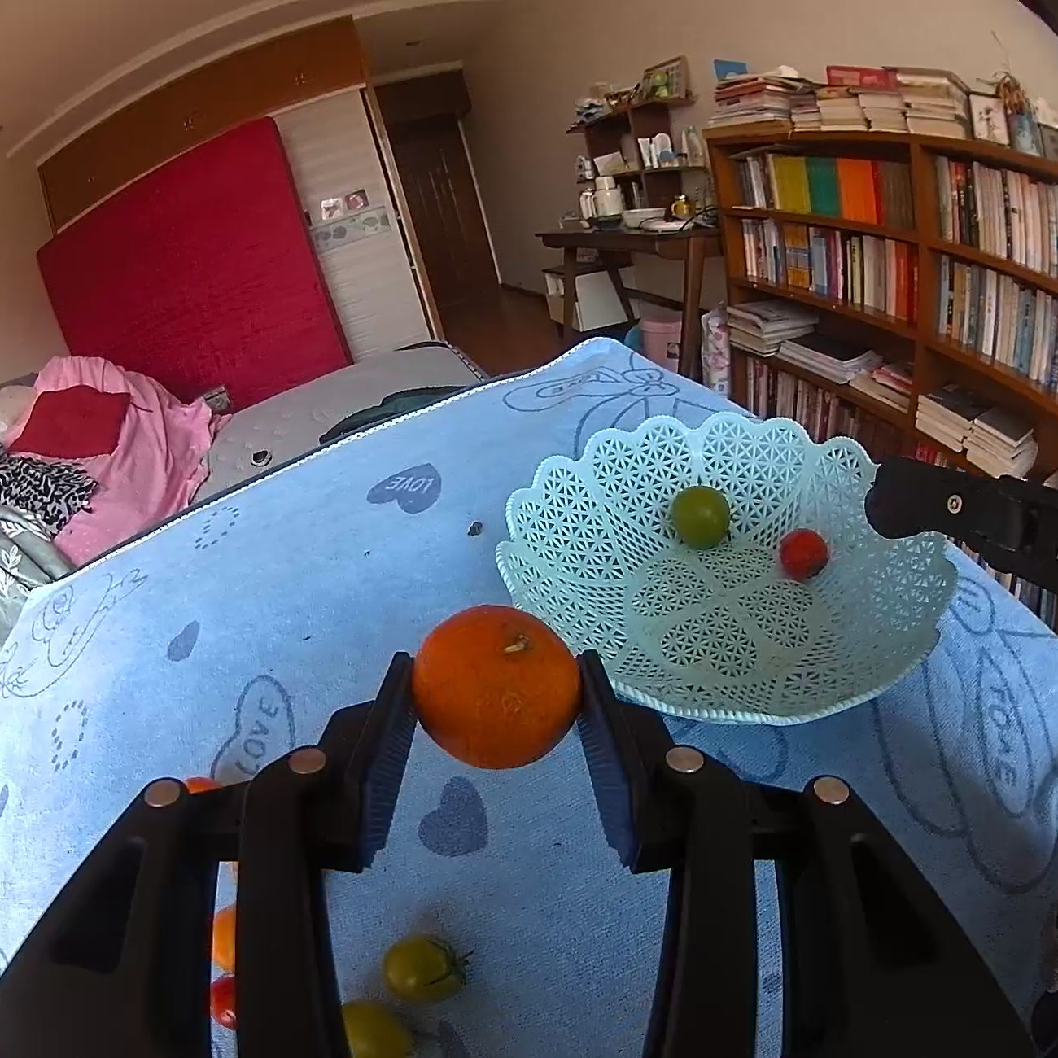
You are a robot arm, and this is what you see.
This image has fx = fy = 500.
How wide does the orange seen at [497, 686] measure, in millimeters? 37 millimeters
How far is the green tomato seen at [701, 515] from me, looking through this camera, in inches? 10.1 inches
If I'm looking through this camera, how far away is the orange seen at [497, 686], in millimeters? 98 millimeters
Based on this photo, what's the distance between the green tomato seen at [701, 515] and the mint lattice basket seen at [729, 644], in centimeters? 7.5 centimeters
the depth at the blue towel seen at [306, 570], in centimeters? 34.9 centimeters
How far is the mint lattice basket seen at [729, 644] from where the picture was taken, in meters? 0.213 meters
